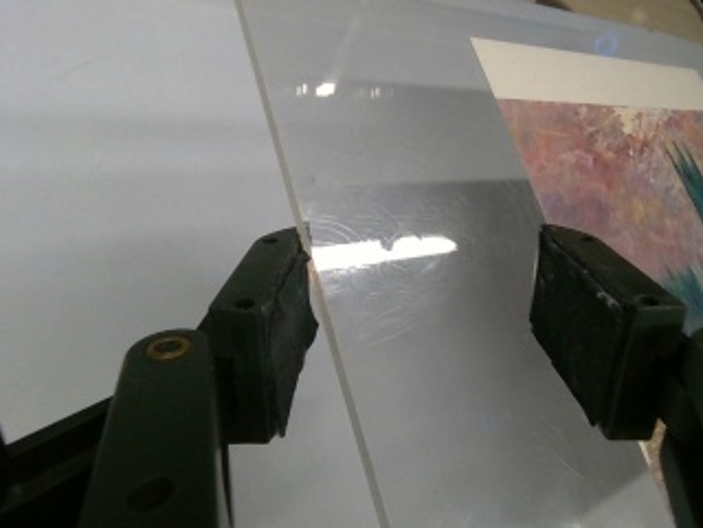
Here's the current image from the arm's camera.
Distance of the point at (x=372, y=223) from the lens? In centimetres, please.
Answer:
Maybe 17.5 centimetres.
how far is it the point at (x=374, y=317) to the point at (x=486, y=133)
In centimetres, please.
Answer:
The distance is about 11.3 centimetres.
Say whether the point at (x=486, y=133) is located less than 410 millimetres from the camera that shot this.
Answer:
Yes.
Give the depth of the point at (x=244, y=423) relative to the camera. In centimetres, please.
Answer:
Estimated at 8.0 centimetres.
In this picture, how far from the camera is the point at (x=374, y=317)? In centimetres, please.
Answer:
The camera is 16.3 centimetres from the point at (x=374, y=317).
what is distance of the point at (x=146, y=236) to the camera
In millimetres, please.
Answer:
138 millimetres or so.
